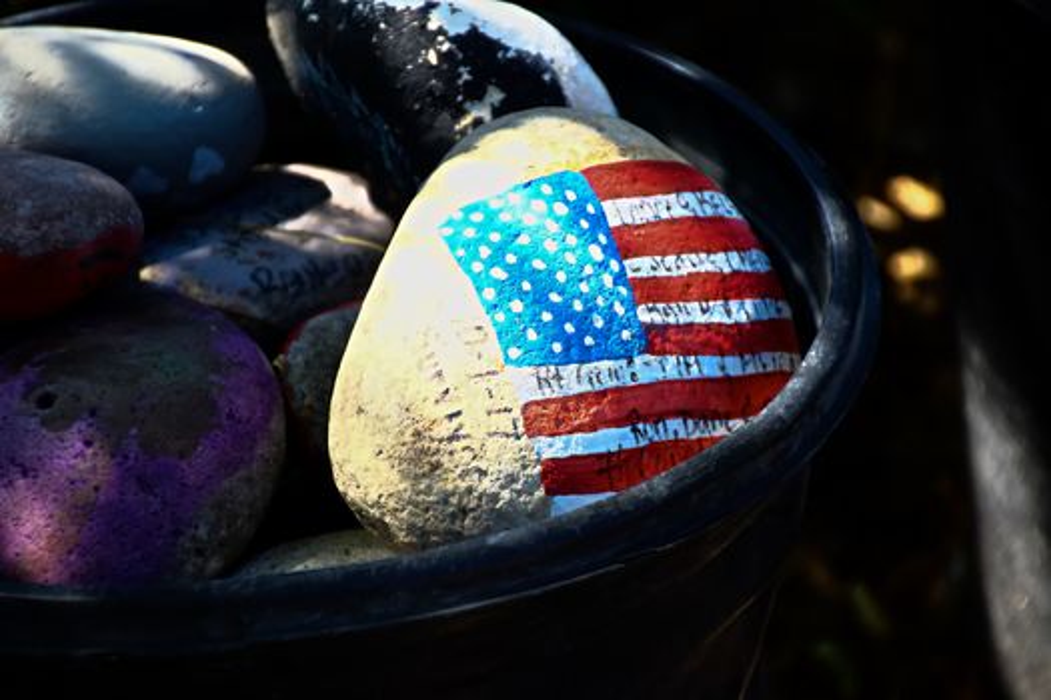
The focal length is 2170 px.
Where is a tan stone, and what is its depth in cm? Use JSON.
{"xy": [449, 349], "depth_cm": 58.5}
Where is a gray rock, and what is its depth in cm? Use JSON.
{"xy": [275, 247], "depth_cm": 70.2}
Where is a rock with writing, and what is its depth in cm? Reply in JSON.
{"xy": [553, 333], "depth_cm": 58.7}
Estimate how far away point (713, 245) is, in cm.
62.8
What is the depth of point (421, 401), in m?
0.584
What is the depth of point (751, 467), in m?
0.541
